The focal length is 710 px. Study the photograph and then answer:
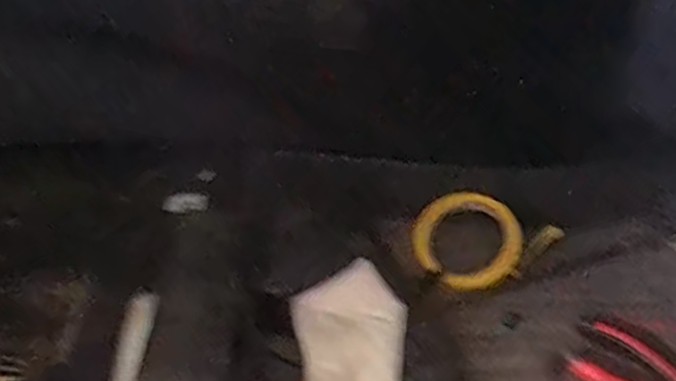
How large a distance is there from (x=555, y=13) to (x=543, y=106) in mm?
90

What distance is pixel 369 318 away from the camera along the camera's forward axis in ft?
2.014

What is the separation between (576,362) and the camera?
1.981ft

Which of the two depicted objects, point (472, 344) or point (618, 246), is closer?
point (472, 344)

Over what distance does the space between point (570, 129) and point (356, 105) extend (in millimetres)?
212

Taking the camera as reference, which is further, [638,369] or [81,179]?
[81,179]

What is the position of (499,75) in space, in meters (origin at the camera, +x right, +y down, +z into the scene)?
(0.154, -0.110, 0.679)

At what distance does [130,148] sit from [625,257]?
510 mm

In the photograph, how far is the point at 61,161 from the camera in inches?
26.72

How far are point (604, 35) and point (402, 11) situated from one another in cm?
18.6

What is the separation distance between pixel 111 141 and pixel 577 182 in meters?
0.467

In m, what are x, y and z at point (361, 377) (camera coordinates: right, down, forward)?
(0.019, 0.152, 0.577)

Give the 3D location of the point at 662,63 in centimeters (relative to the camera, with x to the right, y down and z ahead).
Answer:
(29.7, -11.7, 65.1)

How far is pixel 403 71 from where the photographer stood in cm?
68.2

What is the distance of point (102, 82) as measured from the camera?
61.6 cm

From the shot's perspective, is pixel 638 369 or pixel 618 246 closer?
pixel 638 369

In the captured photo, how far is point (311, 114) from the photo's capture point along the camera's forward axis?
71.1cm

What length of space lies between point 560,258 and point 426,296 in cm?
15.9

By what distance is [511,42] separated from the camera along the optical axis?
0.662 metres

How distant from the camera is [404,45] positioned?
2.194ft

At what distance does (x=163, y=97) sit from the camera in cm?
69.0
